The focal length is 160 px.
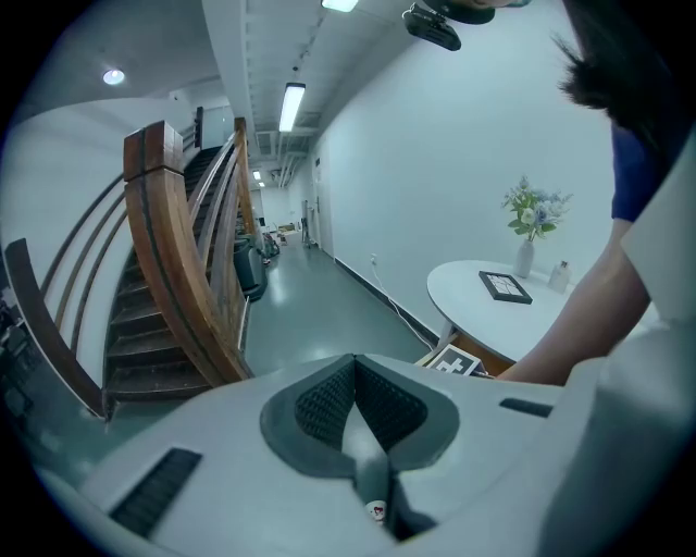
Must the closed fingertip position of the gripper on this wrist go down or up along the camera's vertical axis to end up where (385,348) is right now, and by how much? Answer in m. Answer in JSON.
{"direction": "down", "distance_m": 0.466}

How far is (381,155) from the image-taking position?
3.814ft

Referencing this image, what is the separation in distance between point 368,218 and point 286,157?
326.5cm

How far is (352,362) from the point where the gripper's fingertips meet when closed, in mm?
15

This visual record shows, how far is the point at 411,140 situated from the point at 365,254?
1.132 m

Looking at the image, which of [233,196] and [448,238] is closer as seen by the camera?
[448,238]

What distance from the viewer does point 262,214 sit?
146.14 inches

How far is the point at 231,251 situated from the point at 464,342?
1737 millimetres

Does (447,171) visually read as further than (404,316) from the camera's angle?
No

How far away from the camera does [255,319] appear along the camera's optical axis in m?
1.415

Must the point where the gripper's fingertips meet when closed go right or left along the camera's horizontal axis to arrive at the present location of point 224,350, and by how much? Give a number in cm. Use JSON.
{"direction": "left", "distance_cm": 49.9}

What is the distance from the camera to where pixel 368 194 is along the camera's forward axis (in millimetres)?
1469

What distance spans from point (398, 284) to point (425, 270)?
33.9 cm

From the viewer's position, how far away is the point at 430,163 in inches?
31.79

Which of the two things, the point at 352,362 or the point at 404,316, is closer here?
the point at 352,362

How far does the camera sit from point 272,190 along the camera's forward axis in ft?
11.966

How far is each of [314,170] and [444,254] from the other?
3.028 m

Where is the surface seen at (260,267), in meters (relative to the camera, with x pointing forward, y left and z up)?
(1.859, 1.103, 0.112)

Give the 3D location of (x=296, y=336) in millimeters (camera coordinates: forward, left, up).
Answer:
(1234, 435, -484)

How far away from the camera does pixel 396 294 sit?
1.410 metres

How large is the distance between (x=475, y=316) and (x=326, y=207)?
2754 millimetres

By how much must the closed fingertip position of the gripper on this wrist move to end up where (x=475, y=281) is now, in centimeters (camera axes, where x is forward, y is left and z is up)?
(30.7, -35.9, 3.9)

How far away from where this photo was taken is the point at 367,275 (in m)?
1.835

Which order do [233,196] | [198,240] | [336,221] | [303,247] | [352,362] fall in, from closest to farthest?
[352,362] → [198,240] → [233,196] → [336,221] → [303,247]

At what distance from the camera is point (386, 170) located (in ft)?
3.804

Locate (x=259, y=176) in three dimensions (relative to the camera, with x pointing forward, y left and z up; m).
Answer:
(3.383, 2.250, 2.450)

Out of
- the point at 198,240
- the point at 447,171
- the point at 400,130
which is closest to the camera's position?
the point at 198,240
